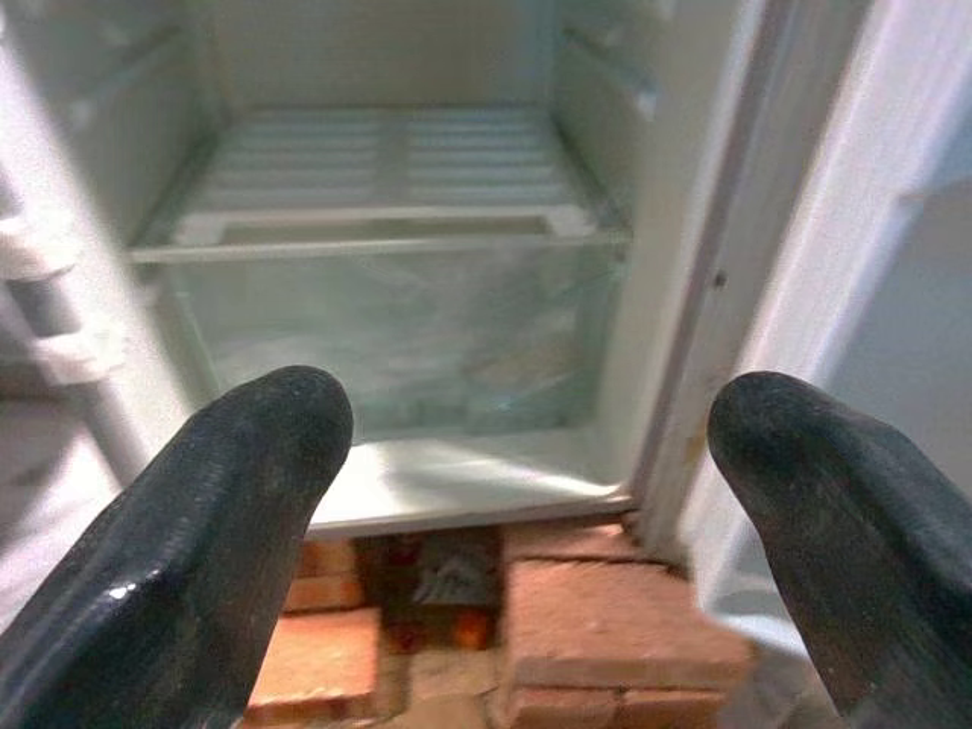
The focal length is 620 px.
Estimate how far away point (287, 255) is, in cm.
47.4
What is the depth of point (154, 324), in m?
0.491
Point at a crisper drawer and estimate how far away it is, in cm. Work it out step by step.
Pixel: (477, 340)
Edges: (200, 355), (605, 335)
Size in pixels = √((605 - 200)² + (355 - 335)²) = 405 px
True size ≈ 35.9 cm
Depth = focal length × true size / size in pixels = 620 × 35.9 / 405 = 55.0 cm
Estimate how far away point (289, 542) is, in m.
0.085
